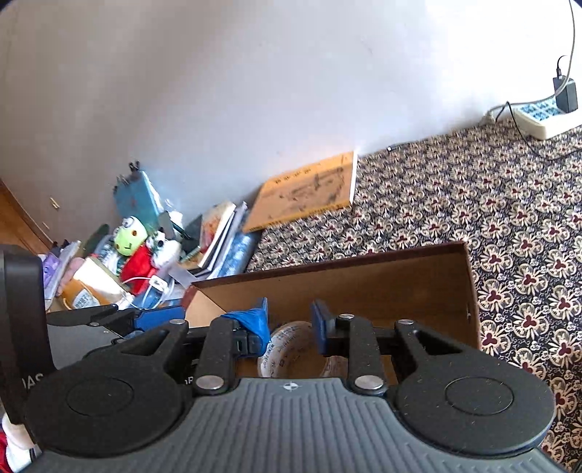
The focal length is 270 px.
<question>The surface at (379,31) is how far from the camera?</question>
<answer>37.6 cm</answer>
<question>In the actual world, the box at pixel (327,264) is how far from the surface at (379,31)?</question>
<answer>44.7 cm</answer>
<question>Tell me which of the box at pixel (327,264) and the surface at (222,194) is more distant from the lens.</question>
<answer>the surface at (222,194)</answer>
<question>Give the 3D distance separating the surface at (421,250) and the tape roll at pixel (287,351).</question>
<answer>18.7 cm</answer>
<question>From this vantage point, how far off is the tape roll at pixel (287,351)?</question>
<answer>29.4 cm</answer>
